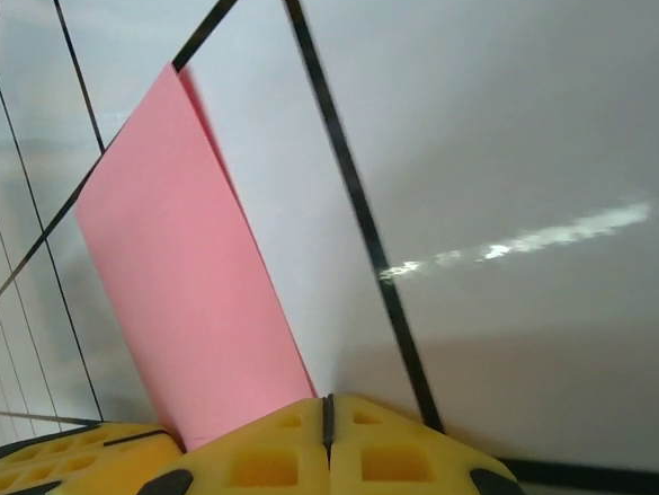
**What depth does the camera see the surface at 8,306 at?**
roughly 322 millimeters

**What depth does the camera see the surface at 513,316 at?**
roughly 65 millimeters

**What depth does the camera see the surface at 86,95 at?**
roughly 153 millimeters

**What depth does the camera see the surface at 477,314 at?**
roughly 69 millimeters

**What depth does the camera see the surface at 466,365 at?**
roughly 72 millimeters

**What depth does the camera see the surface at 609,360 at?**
roughly 58 millimeters

